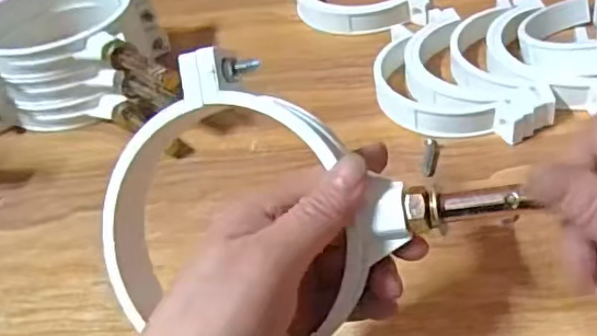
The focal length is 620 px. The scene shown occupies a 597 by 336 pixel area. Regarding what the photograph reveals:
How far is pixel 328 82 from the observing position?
1.581 ft

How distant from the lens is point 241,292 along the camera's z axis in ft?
0.670

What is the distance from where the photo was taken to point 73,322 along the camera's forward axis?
352mm

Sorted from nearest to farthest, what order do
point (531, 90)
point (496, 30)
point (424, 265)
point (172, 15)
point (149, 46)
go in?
point (424, 265) < point (531, 90) < point (496, 30) < point (149, 46) < point (172, 15)

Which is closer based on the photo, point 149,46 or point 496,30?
point 496,30

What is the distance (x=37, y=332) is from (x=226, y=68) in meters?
0.187

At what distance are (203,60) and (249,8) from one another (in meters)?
0.366

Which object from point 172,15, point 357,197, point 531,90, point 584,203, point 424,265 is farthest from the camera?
point 172,15

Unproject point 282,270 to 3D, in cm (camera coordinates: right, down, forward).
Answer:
(-0.5, 3.4, 20.9)

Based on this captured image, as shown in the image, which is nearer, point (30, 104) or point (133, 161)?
point (133, 161)

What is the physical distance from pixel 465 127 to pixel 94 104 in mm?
271

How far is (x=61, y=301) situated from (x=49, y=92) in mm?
176

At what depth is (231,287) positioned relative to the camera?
0.205m

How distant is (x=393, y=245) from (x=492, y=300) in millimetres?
97

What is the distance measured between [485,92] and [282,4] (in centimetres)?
26.7

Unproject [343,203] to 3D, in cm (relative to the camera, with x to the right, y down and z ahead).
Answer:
(1.7, 1.3, 22.7)

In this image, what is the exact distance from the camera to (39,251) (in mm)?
395

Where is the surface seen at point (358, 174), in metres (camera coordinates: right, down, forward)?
(0.023, 0.002, 0.230)

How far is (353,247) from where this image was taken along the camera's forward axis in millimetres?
240

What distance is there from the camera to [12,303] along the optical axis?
1.204 feet

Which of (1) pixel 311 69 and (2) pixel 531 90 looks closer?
(2) pixel 531 90

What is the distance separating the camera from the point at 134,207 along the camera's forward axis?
287mm

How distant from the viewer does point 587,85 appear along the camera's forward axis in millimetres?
392
